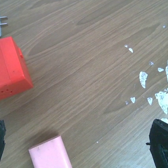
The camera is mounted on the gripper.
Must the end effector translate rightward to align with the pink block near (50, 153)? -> no
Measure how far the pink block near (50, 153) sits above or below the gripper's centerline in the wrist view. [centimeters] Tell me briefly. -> That's 9.2 centimeters down, gripper frame.
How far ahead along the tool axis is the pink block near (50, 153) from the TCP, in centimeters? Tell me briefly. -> About 5.4 centimeters along the axis.
